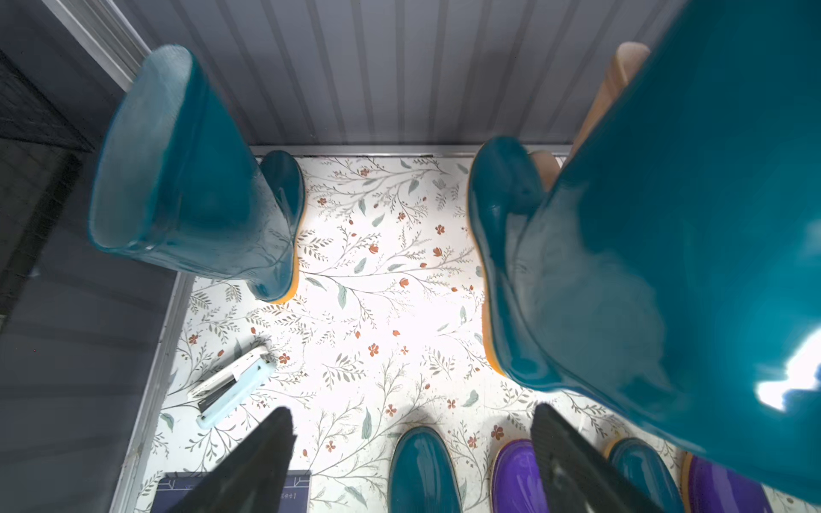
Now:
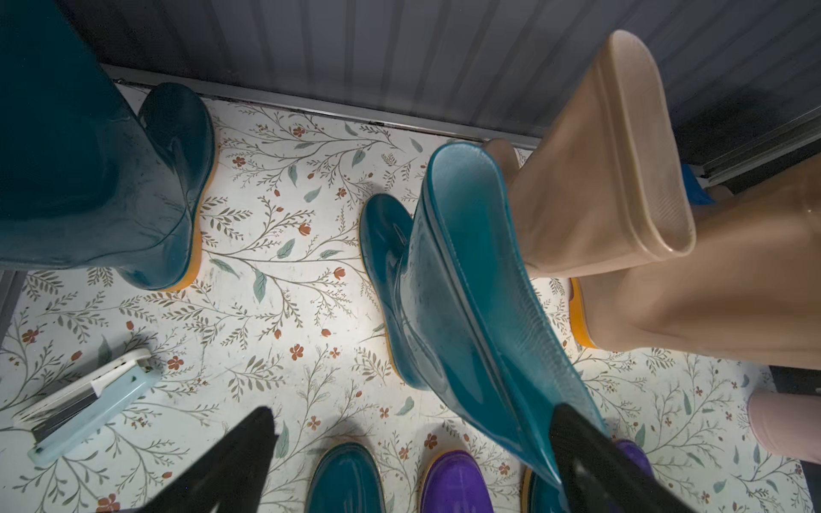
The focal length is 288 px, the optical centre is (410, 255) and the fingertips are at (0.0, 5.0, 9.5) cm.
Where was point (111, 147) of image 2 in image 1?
[253, 195]
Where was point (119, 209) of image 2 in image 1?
[256, 238]
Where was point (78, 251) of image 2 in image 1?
[231, 267]
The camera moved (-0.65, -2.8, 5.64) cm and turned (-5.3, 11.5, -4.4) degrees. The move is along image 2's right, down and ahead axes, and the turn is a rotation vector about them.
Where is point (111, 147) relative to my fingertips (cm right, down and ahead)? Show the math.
In image 1: (253, 195)
Lens distortion: small
Without the rotation = (253, 195) rotated by (5.3, -11.5, 4.4) degrees = (169, 139)
Parallax in x = 169 - 111 = 58 px
Pixels from centre = 169 - 410 = -241 px
Depth = (focal length * move right - pixels from centre * move ahead) / parallax = (288 * (-0.65) - (-241) * 5.64) / 58 = (-187.2 - (-1359.24)) / 58 = 1172.04 / 58 = 20.2 cm
Right of the camera ≈ -21.0 cm
Down from the camera ≈ -7.2 cm
From the fingertips = (right, down, depth) - fingertips = (-21.0, -7.2, 20.2) - (0.0, 5.0, 9.5) = (-21.0, -12.2, 10.7) cm
Would closing now pinch that exact spot? no
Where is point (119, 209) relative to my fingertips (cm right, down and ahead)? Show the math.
In image 1: (256, 238)
Lens distortion: small
Without the rotation = (256, 238) rotated by (5.3, -11.5, 4.4) degrees = (172, 190)
Parallax in x = 172 - 119 = 53 px
Pixels from centre = 172 - 410 = -238 px
Depth = (focal length * move right - pixels from centre * move ahead) / parallax = (288 * (-0.65) - (-238) * 5.64) / 53 = (-187.2 - (-1342.32)) / 53 = 1155.12 / 53 = 21.8 cm
Right of the camera ≈ -22.1 cm
Down from the camera ≈ -3.3 cm
From the fingertips = (right, down, depth) - fingertips = (-22.1, -3.3, 21.8) - (0.0, 5.0, 9.5) = (-22.1, -8.3, 12.3) cm
Would closing now pinch that exact spot? no
